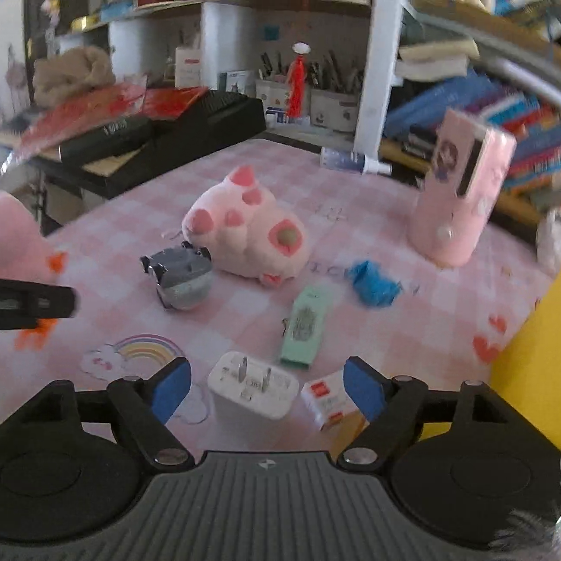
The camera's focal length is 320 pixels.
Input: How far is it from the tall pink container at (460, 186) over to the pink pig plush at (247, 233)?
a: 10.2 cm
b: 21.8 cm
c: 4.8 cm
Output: b
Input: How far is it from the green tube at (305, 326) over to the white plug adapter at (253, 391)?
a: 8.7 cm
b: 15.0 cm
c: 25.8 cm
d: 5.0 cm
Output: a
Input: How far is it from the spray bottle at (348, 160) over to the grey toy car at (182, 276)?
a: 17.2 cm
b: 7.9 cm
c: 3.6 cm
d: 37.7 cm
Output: d
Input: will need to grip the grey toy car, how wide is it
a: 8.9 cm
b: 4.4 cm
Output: b
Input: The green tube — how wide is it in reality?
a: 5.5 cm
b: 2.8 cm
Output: b
